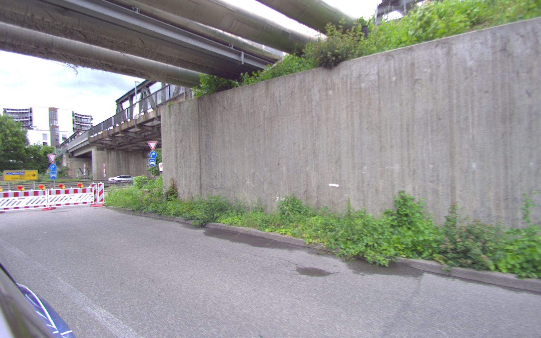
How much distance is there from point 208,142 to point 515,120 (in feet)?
26.5

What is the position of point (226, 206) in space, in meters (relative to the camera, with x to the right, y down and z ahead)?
(-1.15, 1.09, 8.13)

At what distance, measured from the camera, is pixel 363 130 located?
6117mm

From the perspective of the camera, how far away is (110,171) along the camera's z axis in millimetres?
42745

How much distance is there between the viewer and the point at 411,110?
5502mm

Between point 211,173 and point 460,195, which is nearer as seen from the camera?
point 460,195

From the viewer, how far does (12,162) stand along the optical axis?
5611 centimetres

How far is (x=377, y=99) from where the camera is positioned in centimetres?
601

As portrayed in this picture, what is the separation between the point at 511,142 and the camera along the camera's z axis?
454 centimetres

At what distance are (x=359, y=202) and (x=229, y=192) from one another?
4.35m

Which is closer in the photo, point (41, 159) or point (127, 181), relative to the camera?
point (127, 181)

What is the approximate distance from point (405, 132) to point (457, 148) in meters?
0.93

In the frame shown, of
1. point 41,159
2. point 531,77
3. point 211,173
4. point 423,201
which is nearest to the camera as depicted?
point 531,77

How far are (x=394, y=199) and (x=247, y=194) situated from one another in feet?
14.1

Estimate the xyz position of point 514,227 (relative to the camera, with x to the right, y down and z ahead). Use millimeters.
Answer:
(3859, 904, 4372)

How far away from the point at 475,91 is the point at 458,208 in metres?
2.01

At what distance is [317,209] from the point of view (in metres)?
6.71

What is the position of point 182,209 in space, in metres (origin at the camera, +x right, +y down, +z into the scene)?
(-2.73, 1.30, 9.11)

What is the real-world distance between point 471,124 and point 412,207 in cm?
175

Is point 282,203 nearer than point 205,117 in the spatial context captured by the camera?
Yes

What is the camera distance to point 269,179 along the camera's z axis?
26.1 feet

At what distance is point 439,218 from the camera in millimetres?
4799

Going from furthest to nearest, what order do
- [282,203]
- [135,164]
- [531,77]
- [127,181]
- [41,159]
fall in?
1. [41,159]
2. [135,164]
3. [127,181]
4. [282,203]
5. [531,77]
